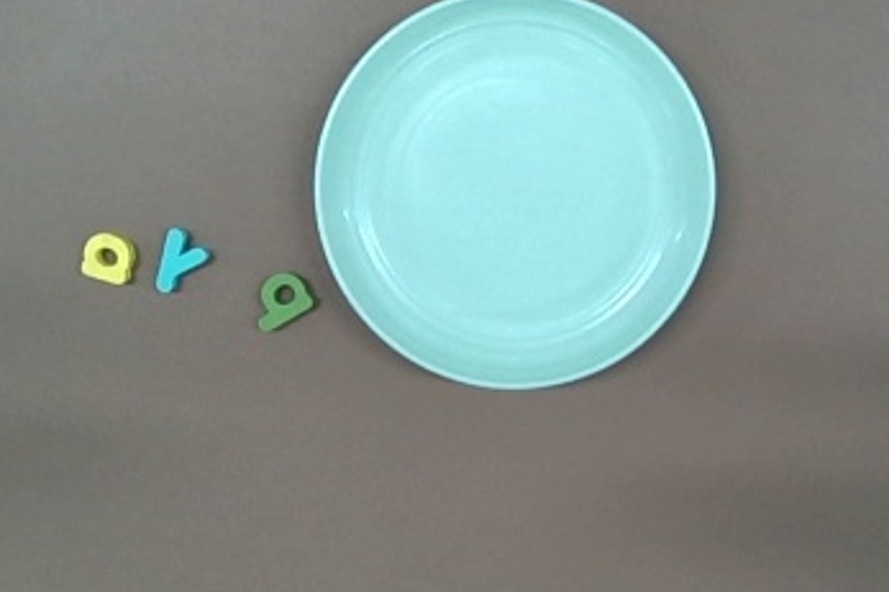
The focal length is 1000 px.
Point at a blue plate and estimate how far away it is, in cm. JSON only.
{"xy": [516, 180], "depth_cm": 51.0}
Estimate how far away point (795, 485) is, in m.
0.543
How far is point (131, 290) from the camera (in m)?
0.532
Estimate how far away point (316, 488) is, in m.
0.553
